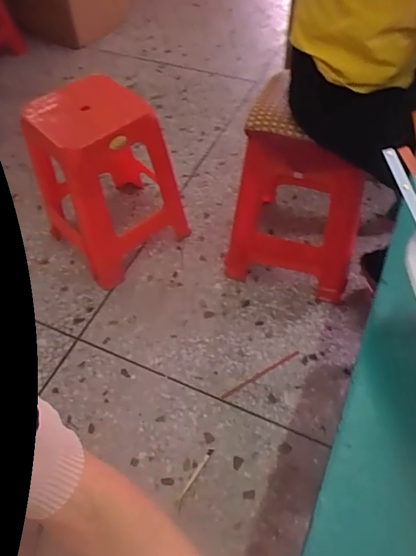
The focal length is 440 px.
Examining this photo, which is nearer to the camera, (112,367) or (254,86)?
(112,367)

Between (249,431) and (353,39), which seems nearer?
(353,39)

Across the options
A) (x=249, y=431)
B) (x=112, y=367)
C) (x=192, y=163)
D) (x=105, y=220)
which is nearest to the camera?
(x=249, y=431)

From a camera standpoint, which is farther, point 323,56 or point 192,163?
point 192,163

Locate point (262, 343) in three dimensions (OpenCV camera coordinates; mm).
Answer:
(155, 188, 1272)

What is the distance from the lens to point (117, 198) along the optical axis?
5.731 feet

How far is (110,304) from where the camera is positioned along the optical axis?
1365mm

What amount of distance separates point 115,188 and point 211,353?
31.80 inches

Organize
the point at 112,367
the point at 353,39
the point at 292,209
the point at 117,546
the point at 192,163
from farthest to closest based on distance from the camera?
the point at 192,163 > the point at 292,209 > the point at 112,367 > the point at 353,39 > the point at 117,546

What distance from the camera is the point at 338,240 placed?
1240mm

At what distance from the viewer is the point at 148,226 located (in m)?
1.451

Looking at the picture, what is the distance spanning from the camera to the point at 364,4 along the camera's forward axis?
761 millimetres

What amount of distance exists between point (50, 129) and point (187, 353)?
69.3cm

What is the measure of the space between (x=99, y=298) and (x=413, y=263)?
3.794 feet

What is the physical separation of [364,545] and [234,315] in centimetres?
101.4

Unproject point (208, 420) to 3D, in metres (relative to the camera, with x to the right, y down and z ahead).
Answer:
(0.001, 0.369, 1.150)

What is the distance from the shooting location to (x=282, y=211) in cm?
164.2

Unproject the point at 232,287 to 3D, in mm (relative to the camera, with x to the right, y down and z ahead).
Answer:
(78, 31, 1399)

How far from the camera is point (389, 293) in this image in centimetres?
44.3

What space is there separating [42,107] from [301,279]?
36.09 inches

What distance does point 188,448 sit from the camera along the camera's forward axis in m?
1.101

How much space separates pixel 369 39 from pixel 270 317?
0.770 metres

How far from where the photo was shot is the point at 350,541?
329 mm
